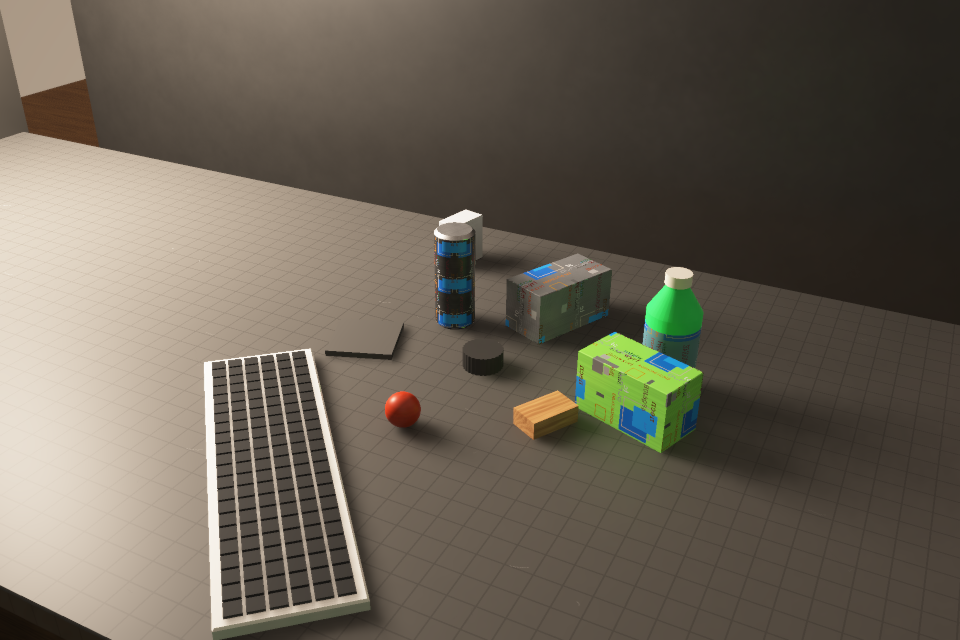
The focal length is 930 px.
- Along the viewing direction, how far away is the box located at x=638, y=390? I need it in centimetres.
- 98.2 cm.
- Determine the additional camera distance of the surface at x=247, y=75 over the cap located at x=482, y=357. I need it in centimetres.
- 75.3 cm.
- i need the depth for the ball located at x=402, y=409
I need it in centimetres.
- 100.3 cm.
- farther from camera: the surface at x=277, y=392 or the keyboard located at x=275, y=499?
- The surface at x=277, y=392.
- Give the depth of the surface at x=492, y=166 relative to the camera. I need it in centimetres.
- 170.0 cm.
